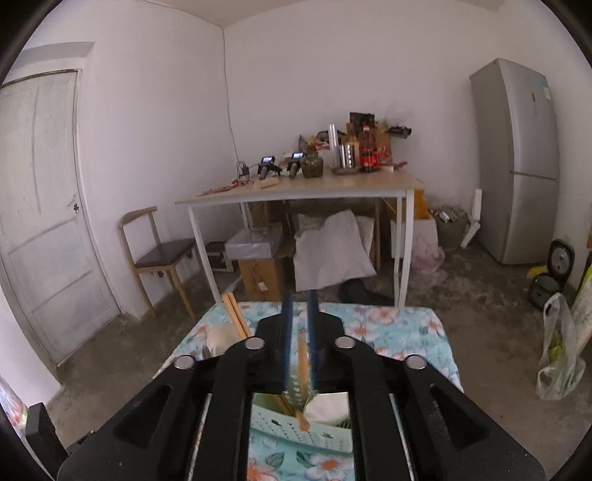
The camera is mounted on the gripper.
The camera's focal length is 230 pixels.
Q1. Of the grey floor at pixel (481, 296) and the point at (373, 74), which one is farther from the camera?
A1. The point at (373, 74) sits farther back.

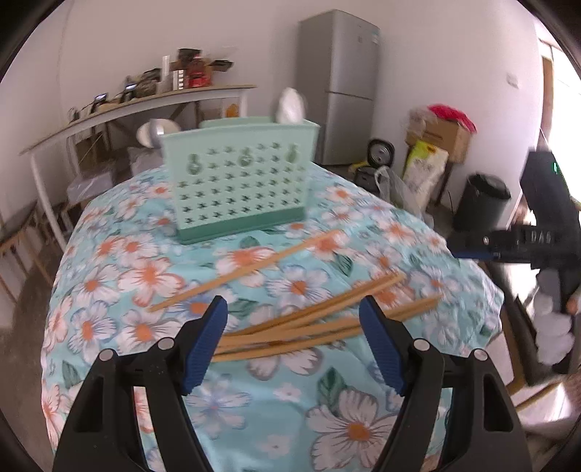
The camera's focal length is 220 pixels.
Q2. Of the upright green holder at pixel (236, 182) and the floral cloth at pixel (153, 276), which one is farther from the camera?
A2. The upright green holder sits farther back.

